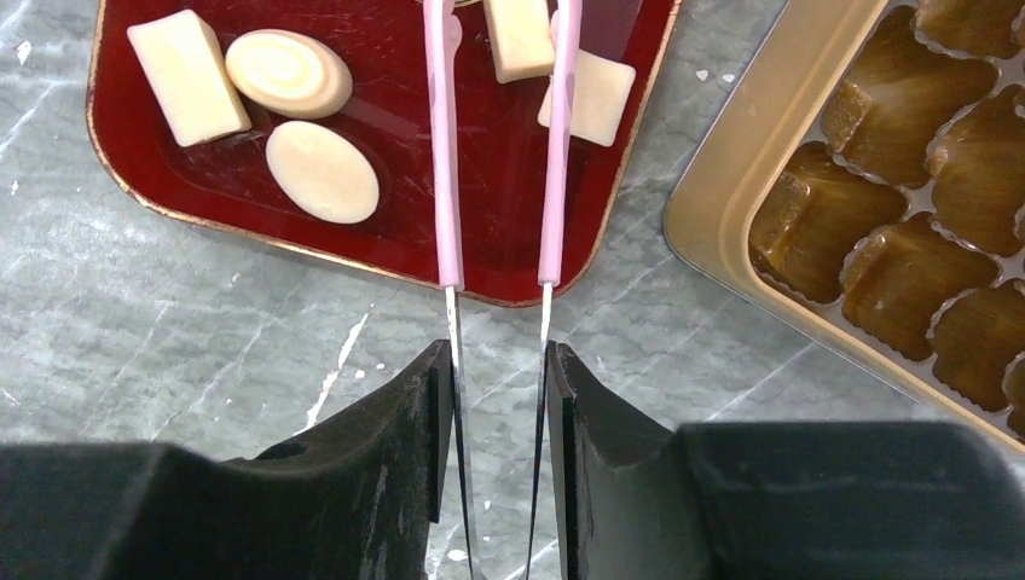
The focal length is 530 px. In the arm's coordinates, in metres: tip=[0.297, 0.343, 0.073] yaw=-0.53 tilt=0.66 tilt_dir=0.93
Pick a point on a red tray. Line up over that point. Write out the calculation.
Red tray: at (204, 184)
Going straight down, the gripper lands at: (497, 315)
Error right in the image ≈ -0.102 m
Error up in the image ≈ 0.047 m
Image right, in the arm's axes = (cos(yaw), sin(yaw)) = (cos(-0.53), sin(-0.53)) = (0.863, -0.506)
Image up, in the arm's axes = (-sin(yaw), cos(yaw)) = (0.506, 0.863)
Move = error right × image right + error up × image up = -0.102 × (0.863, -0.506) + 0.047 × (0.506, 0.863) = (-0.064, 0.092) m
New position = tip + move = (0.297, 0.343) + (-0.064, 0.092) = (0.233, 0.435) m
Distance to move = √((-0.064)² + 0.092²) = 0.112 m
Already lined up (within 0.02 m)? 0.112 ≥ 0.02, so no
